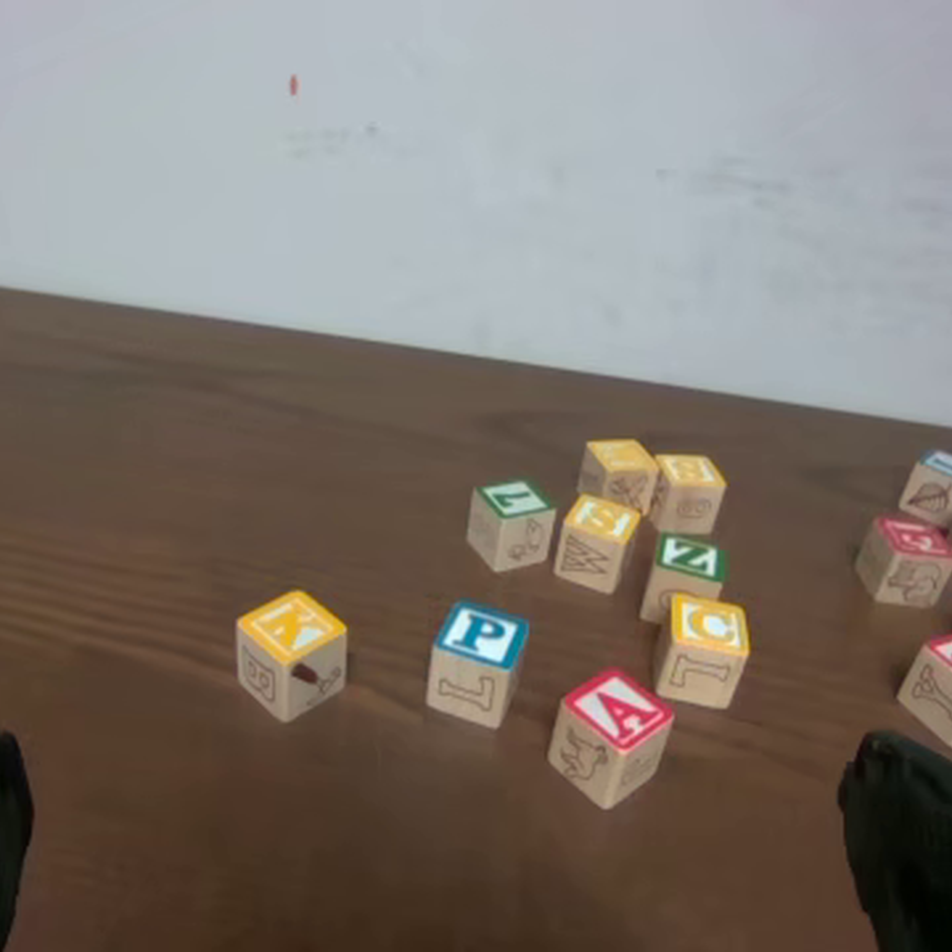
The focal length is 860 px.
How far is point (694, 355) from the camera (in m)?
0.60
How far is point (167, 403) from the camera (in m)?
0.52
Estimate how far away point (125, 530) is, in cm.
40.7
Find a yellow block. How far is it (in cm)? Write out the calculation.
Pixel: (292, 622)
Endpoints: (260, 641), (327, 608)
Apparent size = √((327 − 260)² + (641 − 608)²) = 75 px
Actual size ≈ 2.8 cm
Distance = focal length × actual size ÷ apparent size = 860 × 2.8 ÷ 75 = 32.1 cm
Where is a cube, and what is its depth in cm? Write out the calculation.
Pixel: (614, 717)
Endpoints: (572, 779), (646, 693)
Apparent size = √((646 − 572)² + (779 − 693)²) = 113 px
Actual size ≈ 4.0 cm
Distance = focal length × actual size ÷ apparent size = 860 × 4.0 ÷ 113 = 30.4 cm
